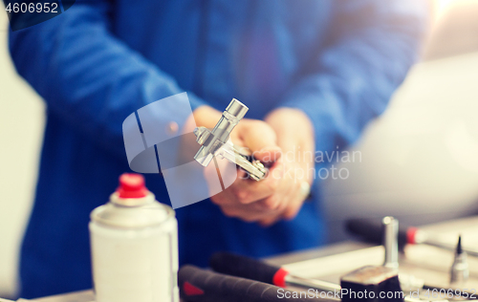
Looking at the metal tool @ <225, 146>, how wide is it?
About 71 millimetres.

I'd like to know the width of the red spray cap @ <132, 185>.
About 24 millimetres.

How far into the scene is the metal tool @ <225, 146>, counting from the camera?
About 577 millimetres.

